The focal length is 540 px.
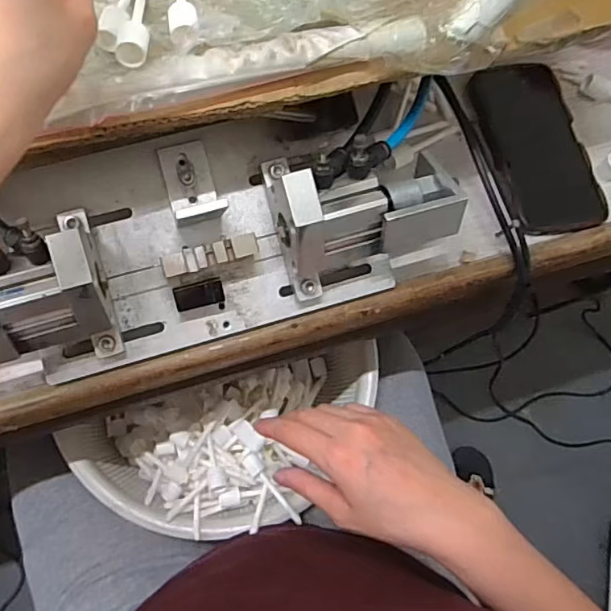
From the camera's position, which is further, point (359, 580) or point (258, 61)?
point (359, 580)

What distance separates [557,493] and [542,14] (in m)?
1.022

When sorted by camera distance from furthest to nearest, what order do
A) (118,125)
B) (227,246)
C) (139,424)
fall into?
1. (139,424)
2. (227,246)
3. (118,125)

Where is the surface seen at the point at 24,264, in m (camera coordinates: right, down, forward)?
(-0.183, -0.027, 0.327)

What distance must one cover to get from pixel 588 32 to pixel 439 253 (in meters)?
0.188

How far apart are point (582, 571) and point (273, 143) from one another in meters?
1.112

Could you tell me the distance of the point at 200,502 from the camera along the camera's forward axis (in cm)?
56.0

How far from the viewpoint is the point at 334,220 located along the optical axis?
368 mm

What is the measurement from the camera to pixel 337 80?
34.3 centimetres

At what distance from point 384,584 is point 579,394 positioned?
3.449ft

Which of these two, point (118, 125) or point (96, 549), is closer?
point (118, 125)

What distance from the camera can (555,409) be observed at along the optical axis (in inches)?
48.80

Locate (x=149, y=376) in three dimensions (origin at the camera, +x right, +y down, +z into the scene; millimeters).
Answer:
(-123, 54, 411)

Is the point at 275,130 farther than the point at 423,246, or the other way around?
the point at 423,246

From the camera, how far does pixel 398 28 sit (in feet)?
1.116

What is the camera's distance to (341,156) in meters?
0.372

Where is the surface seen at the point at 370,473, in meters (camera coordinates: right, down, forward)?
(0.038, 0.104, 0.355)

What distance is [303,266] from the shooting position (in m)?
0.386

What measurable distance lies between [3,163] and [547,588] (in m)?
0.377

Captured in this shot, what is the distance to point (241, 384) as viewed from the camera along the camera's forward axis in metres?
0.657

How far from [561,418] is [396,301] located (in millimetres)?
943

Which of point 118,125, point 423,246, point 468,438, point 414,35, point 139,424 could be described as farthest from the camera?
point 468,438

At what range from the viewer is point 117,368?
1.310 feet
